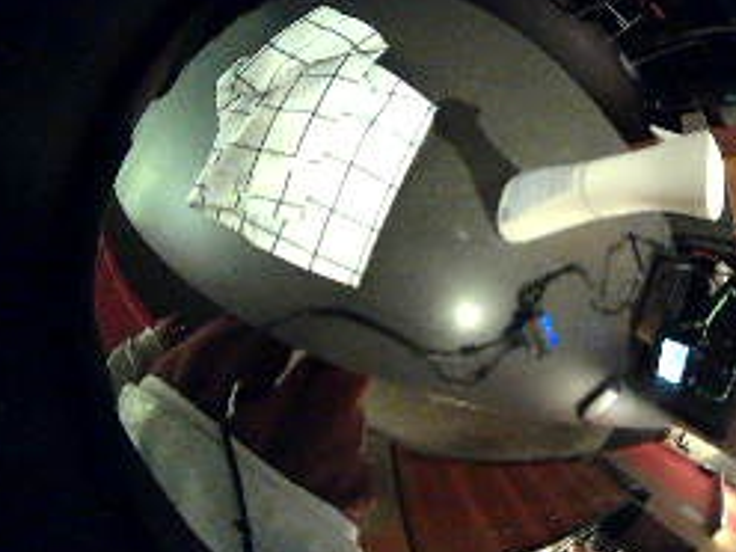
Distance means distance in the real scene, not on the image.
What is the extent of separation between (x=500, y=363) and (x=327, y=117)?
43.2 centimetres

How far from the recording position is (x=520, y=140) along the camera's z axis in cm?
24.4

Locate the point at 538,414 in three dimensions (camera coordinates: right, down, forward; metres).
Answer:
(0.337, 0.297, 0.324)

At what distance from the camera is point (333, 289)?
0.979ft

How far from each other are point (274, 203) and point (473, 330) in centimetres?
32.0

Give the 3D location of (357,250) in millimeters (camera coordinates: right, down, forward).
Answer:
(-13, -31, 280)

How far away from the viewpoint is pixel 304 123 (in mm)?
243

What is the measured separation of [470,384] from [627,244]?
17.24 inches

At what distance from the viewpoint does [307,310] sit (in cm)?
30.7

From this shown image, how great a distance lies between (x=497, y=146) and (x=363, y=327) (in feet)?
1.03

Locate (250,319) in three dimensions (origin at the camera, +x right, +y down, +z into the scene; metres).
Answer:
(-0.175, 0.059, 0.319)

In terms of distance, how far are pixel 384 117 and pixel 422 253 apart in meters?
0.18

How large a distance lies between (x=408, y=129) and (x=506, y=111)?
157 millimetres

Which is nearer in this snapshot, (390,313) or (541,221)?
(541,221)

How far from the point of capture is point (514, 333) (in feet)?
0.95

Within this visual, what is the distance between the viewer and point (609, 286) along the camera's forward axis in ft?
0.88

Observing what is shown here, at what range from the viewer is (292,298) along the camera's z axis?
30.7 cm

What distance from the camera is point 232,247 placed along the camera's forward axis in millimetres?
298

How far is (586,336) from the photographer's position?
11.34 inches

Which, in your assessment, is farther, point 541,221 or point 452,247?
point 452,247

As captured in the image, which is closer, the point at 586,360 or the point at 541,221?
the point at 541,221
